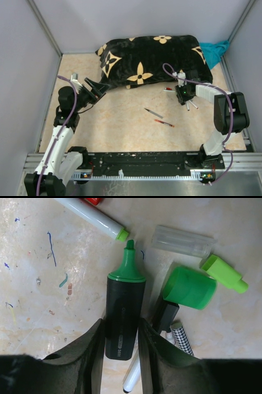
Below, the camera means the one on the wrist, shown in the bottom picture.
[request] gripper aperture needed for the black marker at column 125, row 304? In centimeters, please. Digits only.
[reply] 2.6
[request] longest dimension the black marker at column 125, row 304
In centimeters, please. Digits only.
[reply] 9.5
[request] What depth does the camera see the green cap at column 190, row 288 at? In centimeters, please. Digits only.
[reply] 12.5
